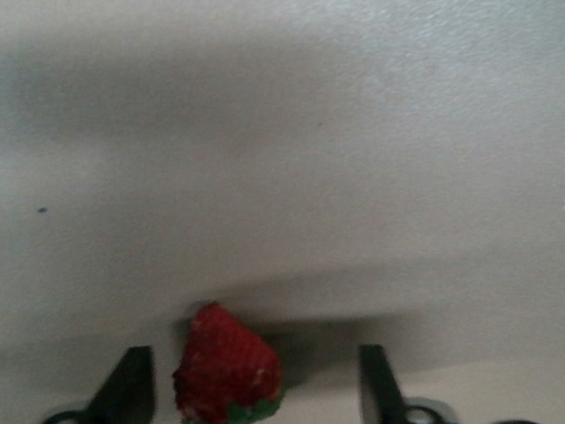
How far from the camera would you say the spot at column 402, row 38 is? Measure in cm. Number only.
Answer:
14.0
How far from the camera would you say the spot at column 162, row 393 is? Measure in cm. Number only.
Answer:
17.5
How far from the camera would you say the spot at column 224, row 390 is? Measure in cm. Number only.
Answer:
14.4
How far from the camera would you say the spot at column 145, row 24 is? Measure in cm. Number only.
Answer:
13.9
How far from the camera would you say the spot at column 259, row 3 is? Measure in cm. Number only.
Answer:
13.7
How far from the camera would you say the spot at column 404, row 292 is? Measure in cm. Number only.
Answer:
16.4
